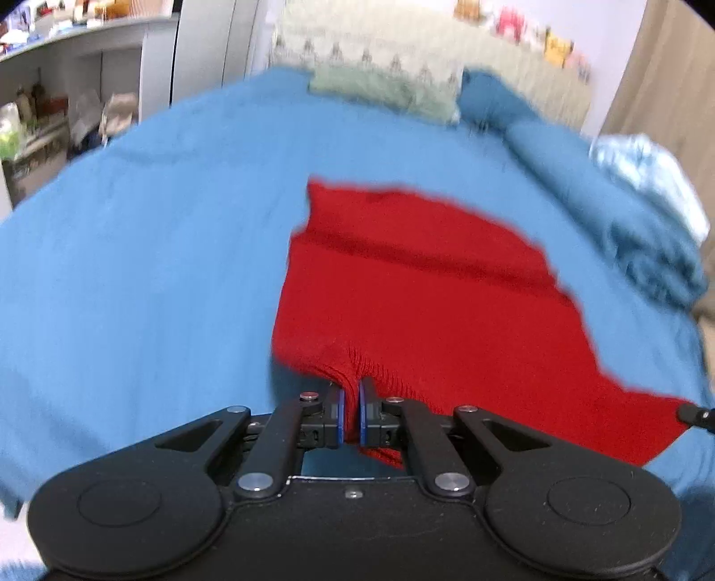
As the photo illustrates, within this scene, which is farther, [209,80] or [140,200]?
[209,80]

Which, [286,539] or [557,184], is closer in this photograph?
[286,539]

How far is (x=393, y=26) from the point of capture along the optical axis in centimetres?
120.0

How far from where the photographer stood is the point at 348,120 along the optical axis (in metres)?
0.873

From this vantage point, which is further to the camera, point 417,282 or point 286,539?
point 417,282

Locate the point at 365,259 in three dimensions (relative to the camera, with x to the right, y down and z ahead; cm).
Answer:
(1.4, -6.0, 38.2)

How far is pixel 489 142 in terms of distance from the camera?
3.895ft

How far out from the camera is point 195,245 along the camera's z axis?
1.139 feet

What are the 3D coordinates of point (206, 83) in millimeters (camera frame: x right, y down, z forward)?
(-625, -970, 1072)

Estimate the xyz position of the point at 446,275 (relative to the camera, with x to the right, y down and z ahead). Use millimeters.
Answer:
(113, -43, 393)

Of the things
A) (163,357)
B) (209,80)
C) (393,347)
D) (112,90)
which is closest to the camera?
(163,357)

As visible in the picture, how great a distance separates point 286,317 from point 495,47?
1.843 metres

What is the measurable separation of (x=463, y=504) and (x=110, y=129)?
1.219 m

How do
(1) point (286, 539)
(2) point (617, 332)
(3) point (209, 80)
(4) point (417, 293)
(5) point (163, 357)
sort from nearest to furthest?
(1) point (286, 539) → (5) point (163, 357) → (4) point (417, 293) → (2) point (617, 332) → (3) point (209, 80)

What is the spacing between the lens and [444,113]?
1.173 meters

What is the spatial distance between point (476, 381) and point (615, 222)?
2.241ft

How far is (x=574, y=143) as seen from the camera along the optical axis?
0.918 meters

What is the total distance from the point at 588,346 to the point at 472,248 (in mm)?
219

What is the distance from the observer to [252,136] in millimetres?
621

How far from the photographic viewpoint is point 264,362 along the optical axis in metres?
0.271

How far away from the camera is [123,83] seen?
0.693m

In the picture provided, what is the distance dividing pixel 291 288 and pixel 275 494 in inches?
11.07

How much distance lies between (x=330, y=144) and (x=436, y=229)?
37.3 centimetres
